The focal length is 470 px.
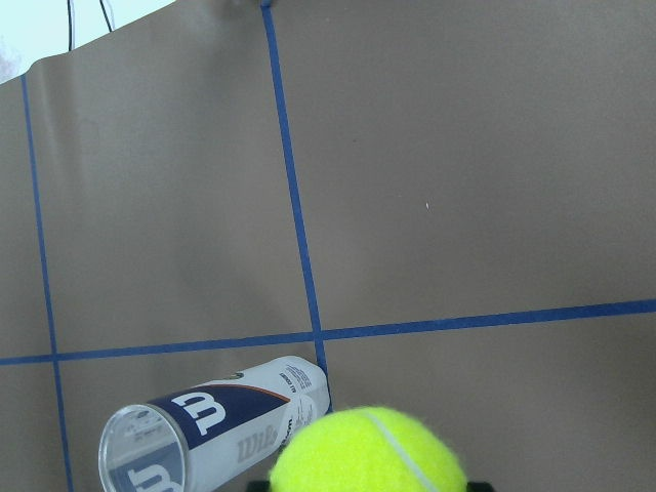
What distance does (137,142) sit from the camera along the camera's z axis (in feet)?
1.903

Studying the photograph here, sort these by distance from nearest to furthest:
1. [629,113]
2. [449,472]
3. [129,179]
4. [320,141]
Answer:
[449,472] < [629,113] < [320,141] < [129,179]

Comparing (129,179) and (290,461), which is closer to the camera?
(290,461)

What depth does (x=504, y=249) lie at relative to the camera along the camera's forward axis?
16.16 inches

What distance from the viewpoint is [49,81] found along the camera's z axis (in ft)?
2.108

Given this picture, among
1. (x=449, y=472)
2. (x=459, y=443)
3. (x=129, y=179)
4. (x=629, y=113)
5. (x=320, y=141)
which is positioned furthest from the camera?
(x=129, y=179)

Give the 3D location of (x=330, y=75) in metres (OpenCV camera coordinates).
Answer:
(0.002, -0.170, 0.474)

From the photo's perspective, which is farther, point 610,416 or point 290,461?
point 610,416

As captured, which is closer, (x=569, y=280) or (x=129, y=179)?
(x=569, y=280)

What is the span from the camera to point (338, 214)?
47.3 cm

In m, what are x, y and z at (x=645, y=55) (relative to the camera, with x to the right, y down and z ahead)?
(0.247, -0.147, 0.367)

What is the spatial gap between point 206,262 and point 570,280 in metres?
0.370

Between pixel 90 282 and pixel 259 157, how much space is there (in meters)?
0.295

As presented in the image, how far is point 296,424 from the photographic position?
398 millimetres

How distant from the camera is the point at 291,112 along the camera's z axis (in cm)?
49.3

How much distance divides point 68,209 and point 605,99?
626mm

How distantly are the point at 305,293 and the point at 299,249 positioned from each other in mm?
46

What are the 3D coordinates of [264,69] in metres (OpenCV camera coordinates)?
(-0.068, -0.187, 0.505)

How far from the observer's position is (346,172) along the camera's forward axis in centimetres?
46.9

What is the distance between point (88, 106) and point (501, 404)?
0.597m

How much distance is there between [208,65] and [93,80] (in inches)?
7.20

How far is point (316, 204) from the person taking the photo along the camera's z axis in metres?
0.483

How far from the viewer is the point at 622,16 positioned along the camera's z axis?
0.372m
